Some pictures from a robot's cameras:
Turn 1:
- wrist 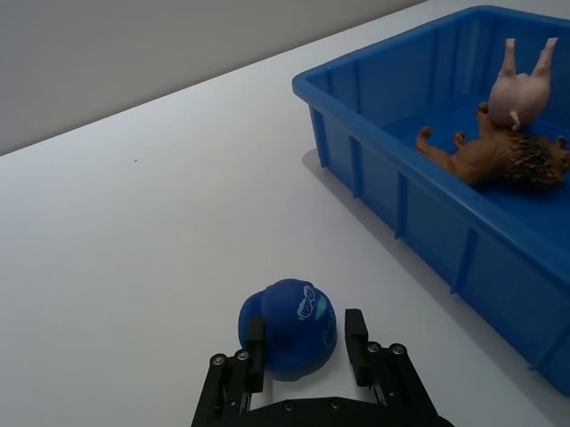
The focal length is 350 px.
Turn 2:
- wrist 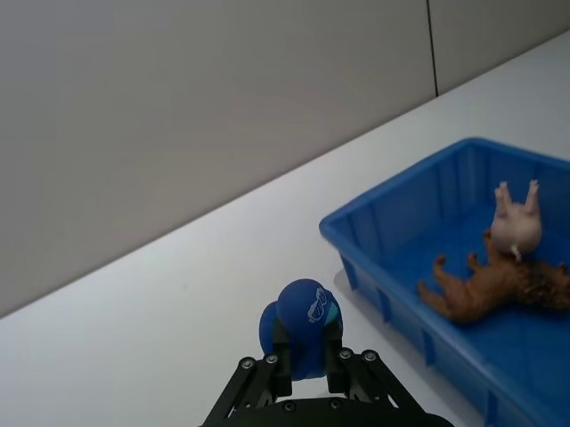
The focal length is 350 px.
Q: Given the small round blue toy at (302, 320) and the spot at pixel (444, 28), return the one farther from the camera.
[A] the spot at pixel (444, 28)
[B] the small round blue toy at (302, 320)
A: A
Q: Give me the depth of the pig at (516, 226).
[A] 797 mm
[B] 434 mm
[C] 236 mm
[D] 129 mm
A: C
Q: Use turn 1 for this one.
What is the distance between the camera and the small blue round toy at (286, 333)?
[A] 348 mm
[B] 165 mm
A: B
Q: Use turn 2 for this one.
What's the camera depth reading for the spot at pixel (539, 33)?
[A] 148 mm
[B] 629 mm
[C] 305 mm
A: B
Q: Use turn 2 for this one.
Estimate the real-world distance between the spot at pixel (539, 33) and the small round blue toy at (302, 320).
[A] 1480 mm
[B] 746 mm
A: B
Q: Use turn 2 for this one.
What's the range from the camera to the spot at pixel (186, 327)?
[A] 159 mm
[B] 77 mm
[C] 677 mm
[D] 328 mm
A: D
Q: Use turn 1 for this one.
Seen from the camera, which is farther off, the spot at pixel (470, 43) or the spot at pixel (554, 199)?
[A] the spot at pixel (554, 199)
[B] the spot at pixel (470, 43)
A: B
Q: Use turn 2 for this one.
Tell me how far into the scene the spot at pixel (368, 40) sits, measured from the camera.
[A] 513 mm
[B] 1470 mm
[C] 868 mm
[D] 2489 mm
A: A
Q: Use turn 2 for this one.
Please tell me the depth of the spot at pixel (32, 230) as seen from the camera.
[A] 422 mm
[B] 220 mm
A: A
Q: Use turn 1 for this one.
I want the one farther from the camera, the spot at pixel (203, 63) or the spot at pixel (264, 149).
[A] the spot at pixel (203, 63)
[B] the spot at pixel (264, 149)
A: A
